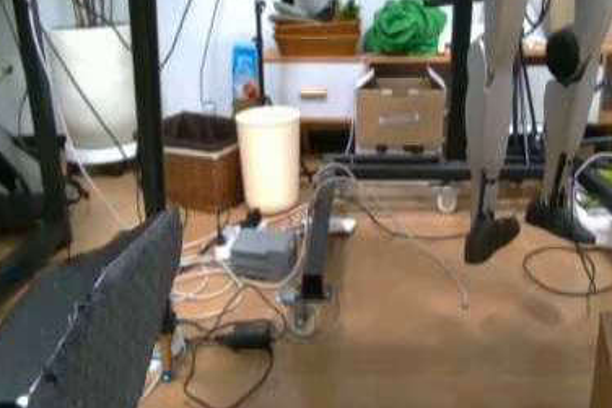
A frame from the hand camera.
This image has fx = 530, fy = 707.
### Would you mind estimating how wide the trash bin seen at column 267, row 129 is?
0.7 ft, roughly.

### For this image, determine the depth of the trash bin seen at column 267, row 129.
About 6.3 ft from the camera.

